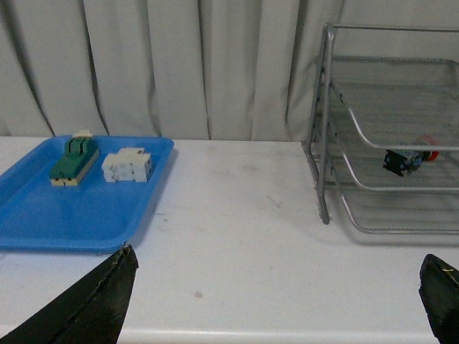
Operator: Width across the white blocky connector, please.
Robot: Approximately 85 mm.
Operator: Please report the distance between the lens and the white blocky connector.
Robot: Approximately 614 mm.
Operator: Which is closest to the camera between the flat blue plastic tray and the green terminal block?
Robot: The flat blue plastic tray.
